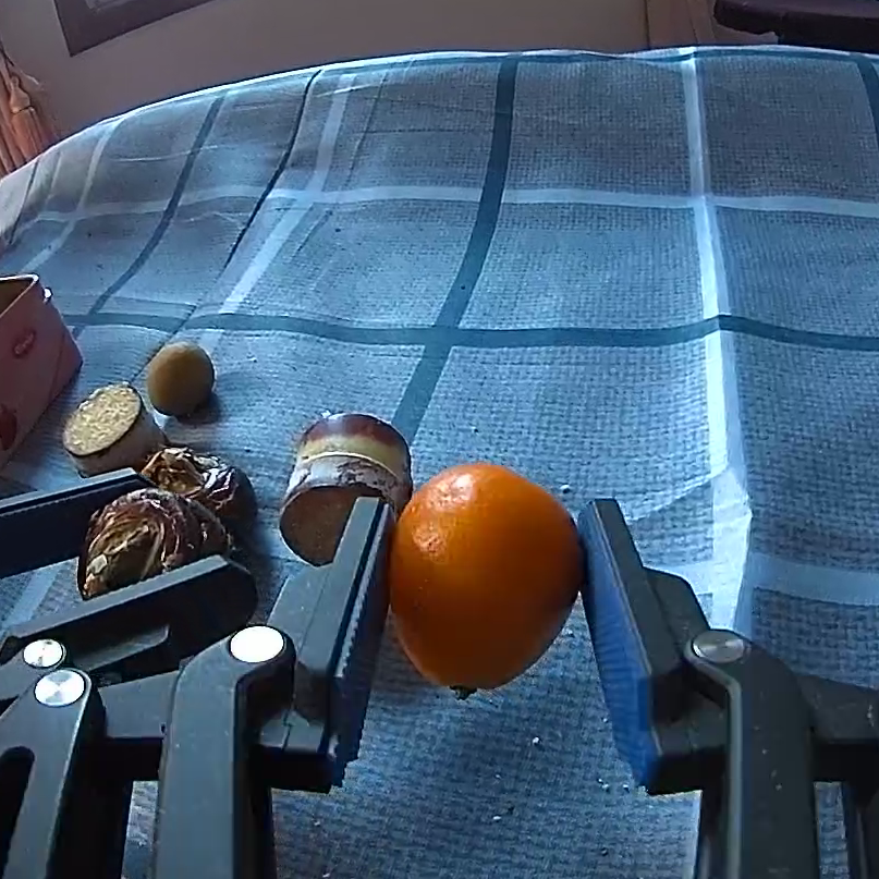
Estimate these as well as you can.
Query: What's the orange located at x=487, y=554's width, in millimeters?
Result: Probably around 32 millimeters.
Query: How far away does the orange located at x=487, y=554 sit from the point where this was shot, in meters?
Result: Somewhere near 0.103 meters.
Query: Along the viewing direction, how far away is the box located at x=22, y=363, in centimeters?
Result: It's about 24.8 centimeters away.
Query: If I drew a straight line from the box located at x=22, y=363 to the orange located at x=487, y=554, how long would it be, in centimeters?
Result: Approximately 25.2 centimeters.
